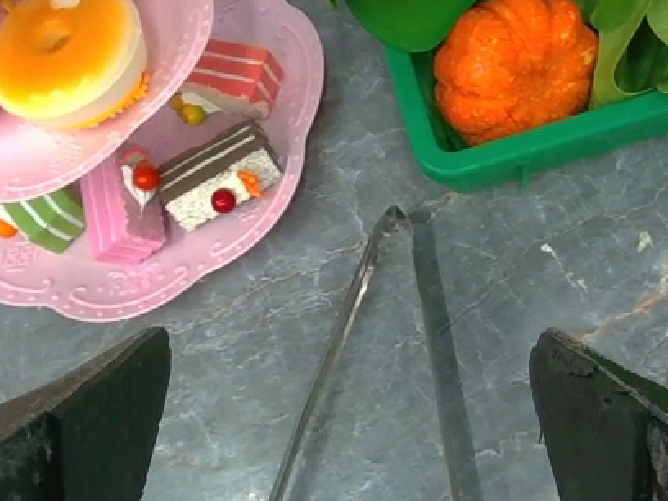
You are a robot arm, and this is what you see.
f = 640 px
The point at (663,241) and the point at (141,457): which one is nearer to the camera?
the point at (141,457)
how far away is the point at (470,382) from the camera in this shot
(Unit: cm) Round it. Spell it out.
thirty-two centimetres
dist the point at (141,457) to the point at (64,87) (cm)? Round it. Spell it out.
eighteen centimetres
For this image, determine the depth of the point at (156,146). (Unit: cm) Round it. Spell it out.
thirty-nine centimetres
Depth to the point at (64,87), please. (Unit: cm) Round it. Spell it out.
twenty-six centimetres
